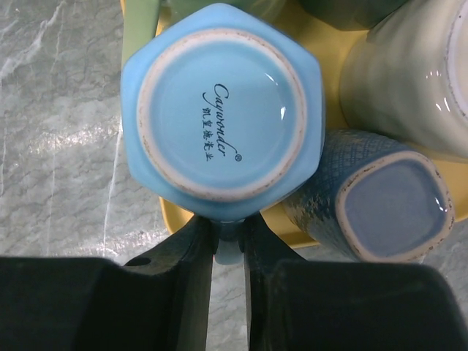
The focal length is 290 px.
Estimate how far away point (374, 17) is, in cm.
15.8
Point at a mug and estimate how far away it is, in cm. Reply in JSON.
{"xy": [374, 202], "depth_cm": 10.8}
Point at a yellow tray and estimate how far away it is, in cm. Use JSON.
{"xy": [330, 44], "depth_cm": 18.3}
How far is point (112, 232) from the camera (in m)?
0.20
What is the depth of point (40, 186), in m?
0.20
